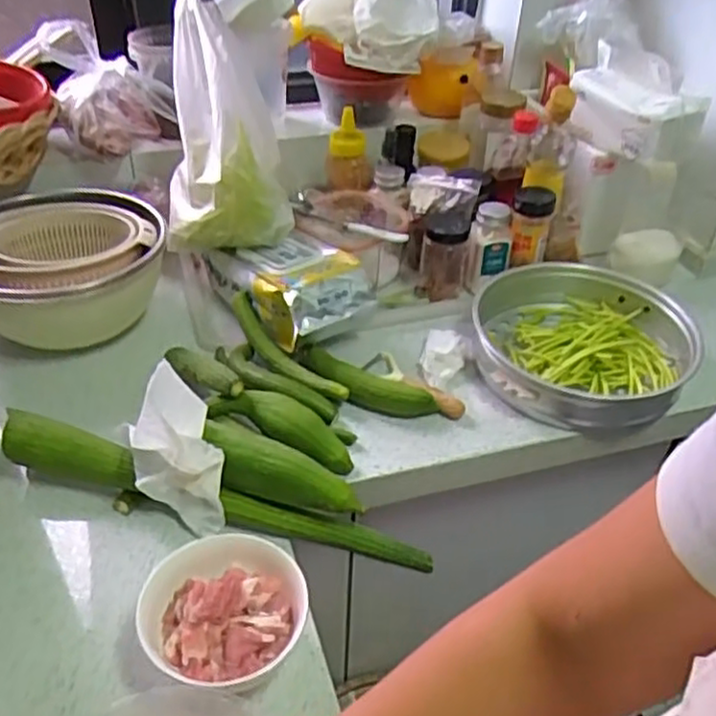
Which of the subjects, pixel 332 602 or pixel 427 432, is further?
pixel 332 602

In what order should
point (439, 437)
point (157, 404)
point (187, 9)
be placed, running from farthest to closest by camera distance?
1. point (187, 9)
2. point (439, 437)
3. point (157, 404)

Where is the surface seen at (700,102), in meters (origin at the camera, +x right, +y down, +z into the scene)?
(0.427, -0.319, 0.932)

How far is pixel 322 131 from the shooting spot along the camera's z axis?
1.17 metres

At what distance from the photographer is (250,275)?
0.86 meters

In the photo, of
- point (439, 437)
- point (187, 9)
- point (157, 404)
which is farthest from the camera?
point (187, 9)

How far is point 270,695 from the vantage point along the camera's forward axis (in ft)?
1.83

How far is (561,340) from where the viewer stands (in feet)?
2.91

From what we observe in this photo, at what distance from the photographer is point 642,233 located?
101.9 cm

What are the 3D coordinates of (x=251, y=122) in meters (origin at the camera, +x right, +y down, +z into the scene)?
(-0.129, -0.285, 0.892)

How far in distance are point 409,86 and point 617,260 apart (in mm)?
410

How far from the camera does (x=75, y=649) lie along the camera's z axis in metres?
0.58

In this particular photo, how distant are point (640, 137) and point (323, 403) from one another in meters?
0.54

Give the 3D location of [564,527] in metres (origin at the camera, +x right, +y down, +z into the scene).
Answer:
(0.260, 0.214, 0.914)

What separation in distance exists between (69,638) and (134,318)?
41.2cm

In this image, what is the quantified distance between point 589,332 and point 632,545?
596mm

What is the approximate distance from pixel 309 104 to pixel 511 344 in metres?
0.56

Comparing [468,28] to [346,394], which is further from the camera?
[468,28]

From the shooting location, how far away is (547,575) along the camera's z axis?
0.35m

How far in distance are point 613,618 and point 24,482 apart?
59.1cm

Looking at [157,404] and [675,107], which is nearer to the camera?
[157,404]

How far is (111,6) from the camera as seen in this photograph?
1.07m

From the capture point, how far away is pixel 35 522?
2.180 feet
